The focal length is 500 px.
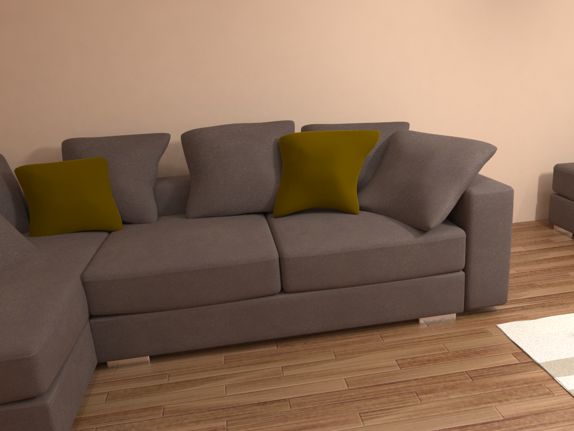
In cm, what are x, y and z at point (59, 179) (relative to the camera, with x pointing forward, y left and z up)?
(306, 140, 22)

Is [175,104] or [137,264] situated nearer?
[137,264]

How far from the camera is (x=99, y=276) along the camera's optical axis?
247cm

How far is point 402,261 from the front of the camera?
2.66m

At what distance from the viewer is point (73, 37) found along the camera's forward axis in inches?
136

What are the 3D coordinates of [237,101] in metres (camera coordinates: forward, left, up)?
(3.73, 0.37, 0.85)

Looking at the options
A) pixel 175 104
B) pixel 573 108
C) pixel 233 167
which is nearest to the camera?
pixel 233 167

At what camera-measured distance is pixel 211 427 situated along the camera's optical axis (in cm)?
214

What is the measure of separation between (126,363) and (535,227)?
341 centimetres

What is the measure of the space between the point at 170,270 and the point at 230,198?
80 centimetres

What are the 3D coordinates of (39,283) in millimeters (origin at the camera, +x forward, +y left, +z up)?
(2347, 1168, -319)

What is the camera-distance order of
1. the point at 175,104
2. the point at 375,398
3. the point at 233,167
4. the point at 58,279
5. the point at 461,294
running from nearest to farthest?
1. the point at 375,398
2. the point at 58,279
3. the point at 461,294
4. the point at 233,167
5. the point at 175,104

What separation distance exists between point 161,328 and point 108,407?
0.44m

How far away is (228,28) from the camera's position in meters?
3.58

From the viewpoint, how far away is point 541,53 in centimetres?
395

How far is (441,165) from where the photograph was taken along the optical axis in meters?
2.73

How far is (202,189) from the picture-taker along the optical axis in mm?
3211

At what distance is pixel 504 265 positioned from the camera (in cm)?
277

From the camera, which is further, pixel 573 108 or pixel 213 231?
pixel 573 108

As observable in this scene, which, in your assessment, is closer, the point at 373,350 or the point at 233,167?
the point at 373,350

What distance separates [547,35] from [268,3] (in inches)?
87.2

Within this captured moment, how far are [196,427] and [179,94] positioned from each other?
7.83 ft

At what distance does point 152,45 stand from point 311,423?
108 inches
